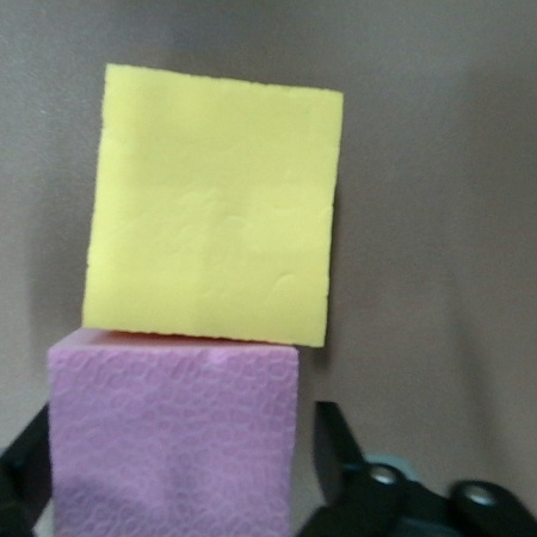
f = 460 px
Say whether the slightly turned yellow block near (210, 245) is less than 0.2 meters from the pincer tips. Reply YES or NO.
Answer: YES.
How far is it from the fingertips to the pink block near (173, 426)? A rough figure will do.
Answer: Around 0.06 meters to the pink block near (173, 426).
